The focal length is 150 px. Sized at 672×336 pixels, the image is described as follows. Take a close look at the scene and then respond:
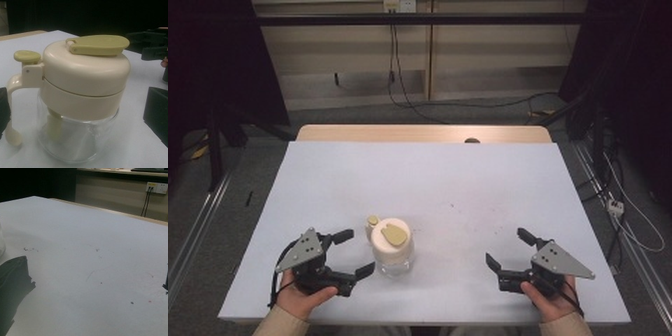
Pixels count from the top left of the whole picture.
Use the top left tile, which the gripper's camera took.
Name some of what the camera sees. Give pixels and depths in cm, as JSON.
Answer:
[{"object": "jar", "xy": [81, 101], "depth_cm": 11.7}]

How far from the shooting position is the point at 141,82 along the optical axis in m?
0.378

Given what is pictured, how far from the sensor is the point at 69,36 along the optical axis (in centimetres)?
61.3

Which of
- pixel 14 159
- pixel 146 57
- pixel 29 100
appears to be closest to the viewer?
pixel 14 159

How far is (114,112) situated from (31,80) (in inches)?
3.10

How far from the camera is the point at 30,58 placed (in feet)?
0.379

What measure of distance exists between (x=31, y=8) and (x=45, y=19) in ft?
0.575

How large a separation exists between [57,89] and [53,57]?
26mm

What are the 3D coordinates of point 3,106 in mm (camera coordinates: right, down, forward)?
(-45, 12, 78)

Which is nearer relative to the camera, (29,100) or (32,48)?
(29,100)

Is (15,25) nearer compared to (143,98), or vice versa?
(143,98)

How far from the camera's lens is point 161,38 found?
34.5cm

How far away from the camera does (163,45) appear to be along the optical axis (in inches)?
13.59

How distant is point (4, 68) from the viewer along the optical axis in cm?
30.8

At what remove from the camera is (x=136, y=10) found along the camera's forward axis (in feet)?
2.685

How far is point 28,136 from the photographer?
7.22 inches

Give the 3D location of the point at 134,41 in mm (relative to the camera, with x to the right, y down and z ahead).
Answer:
(115, -98, 371)

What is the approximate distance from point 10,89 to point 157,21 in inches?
33.80
